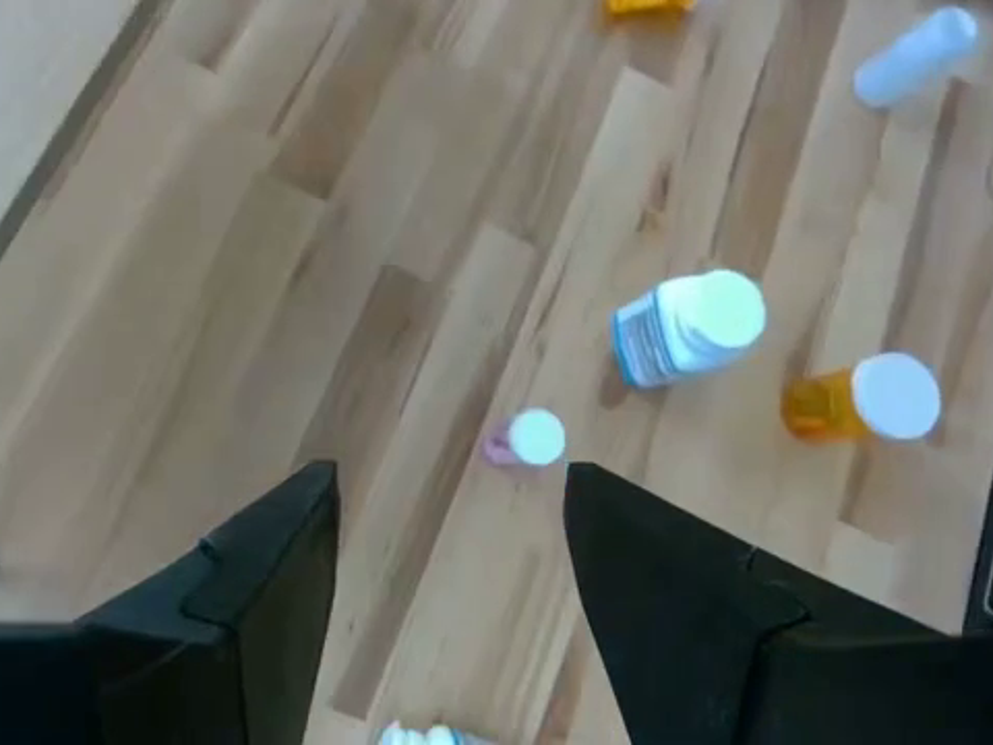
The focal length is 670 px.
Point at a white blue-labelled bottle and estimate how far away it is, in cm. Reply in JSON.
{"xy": [685, 330], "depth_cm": 32.5}
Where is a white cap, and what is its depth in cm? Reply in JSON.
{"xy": [898, 394], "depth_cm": 34.4}
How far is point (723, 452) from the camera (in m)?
0.40
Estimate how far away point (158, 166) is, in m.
0.38
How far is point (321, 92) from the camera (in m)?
0.40
